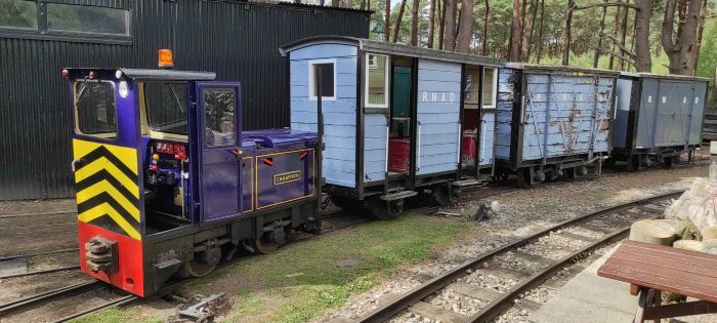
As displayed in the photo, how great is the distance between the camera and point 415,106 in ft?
30.4

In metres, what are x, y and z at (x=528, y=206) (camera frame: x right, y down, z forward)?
(3.48, 0.93, 10.98)

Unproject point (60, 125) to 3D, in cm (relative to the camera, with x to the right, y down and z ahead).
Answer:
(-582, -70, 1045)

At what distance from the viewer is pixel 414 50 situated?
882 cm

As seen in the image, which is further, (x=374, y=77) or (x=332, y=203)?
(x=332, y=203)

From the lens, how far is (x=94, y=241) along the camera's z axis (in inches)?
222

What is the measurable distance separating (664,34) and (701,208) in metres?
17.9

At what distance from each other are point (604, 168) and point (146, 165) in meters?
15.3

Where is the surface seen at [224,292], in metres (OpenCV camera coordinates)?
(-1.48, 1.45, 5.91)

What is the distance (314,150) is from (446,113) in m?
3.22

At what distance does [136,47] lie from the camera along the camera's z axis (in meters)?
10.9

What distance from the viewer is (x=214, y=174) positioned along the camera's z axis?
6.10 metres

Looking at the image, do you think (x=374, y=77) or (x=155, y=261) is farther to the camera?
(x=374, y=77)

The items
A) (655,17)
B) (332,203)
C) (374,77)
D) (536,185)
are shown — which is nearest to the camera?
(374,77)

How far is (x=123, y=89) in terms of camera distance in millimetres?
5281

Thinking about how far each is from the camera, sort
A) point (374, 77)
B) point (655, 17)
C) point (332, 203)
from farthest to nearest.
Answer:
point (655, 17), point (332, 203), point (374, 77)

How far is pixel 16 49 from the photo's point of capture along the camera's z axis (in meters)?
9.79

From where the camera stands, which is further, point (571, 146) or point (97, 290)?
point (571, 146)

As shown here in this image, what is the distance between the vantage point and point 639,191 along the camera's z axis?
517 inches

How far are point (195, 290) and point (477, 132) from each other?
6831 millimetres

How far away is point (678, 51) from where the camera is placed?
22047mm

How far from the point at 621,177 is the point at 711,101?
71.4ft

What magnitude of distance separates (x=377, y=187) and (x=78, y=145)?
4.80m
